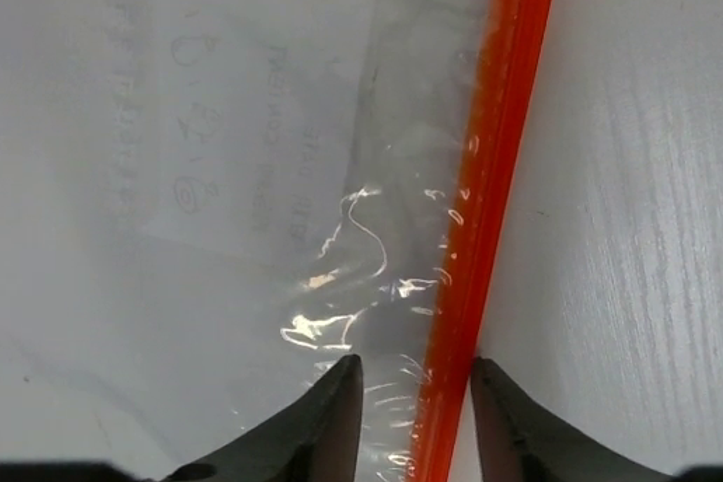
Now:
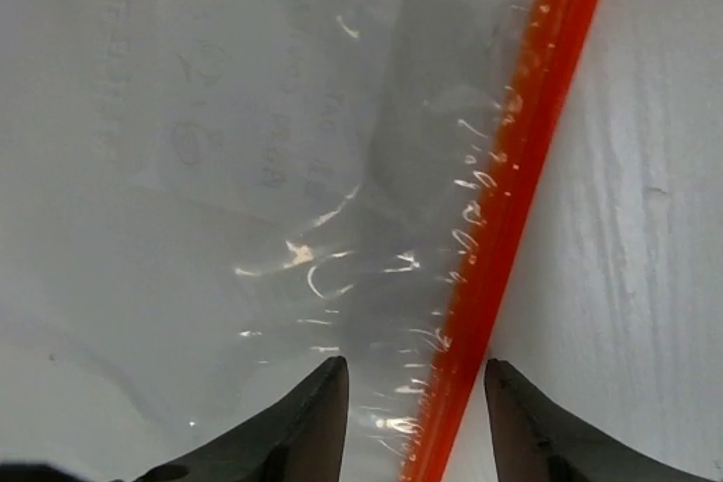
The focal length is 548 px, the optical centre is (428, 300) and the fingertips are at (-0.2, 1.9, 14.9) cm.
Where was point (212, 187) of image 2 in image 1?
[205, 232]
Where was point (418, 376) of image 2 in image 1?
[406, 409]
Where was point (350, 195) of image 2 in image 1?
[332, 238]
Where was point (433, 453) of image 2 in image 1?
out of view
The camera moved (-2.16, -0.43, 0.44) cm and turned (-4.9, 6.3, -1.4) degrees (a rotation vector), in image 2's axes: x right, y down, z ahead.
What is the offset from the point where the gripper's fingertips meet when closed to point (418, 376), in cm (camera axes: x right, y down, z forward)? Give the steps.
Match in image 1: (406, 409)
Lens distortion: small
Without the rotation = (406, 409) rotated by (4.9, -6.3, 1.4) degrees = (344, 361)
Shift in x = 344 - 418 = -74 px
Pixels from centre = 344 - 428 = -84 px
Depth = (focal length * move right - pixels from centre * move ahead) / shift = (548 * (-2.16) - (-84) * 0.44) / (-74) = (-1183.68 - (-36.96)) / (-74) = -1146.72 / (-74) = 15.5 cm
Right of the camera = (x - centre x) * depth / focal length = (418 - 428) * 15.5 / 548 = -0.3 cm
Down from the camera = (y - centre y) * depth / focal length = (376 - 300) * 15.5 / 548 = 2.1 cm
From the fingertips = (right, down, depth) - fingertips = (-0.3, 2.1, 15.5) - (-0.2, 1.9, 14.9) = (-0.1, 0.2, 0.6) cm
Would closing now pinch that exact spot? yes
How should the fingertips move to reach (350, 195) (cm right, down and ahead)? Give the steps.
Match in image 1: (332, 238)
Lens distortion: small
Without the rotation = (332, 238) rotated by (4.9, -6.3, 1.4) degrees = (269, 184)
Shift in x = 269 - 350 = -81 px
Pixels from centre = 269 - 428 = -159 px
Depth = (focal length * move right - pixels from centre * move ahead) / shift = (548 * (-2.16) - (-159) * 0.44) / (-81) = (-1183.68 - (-69.96)) / (-81) = -1113.72 / (-81) = 13.7 cm
Right of the camera = (x - centre x) * depth / focal length = (350 - 428) * 13.7 / 548 = -1.9 cm
Down from the camera = (y - centre y) * depth / focal length = (195 - 300) * 13.7 / 548 = -2.6 cm
From the fingertips = (right, down, depth) - fingertips = (-1.9, -2.6, 13.7) - (-0.2, 1.9, 14.9) = (-1.7, -4.5, -1.2) cm
Would closing now pinch that exact spot? no
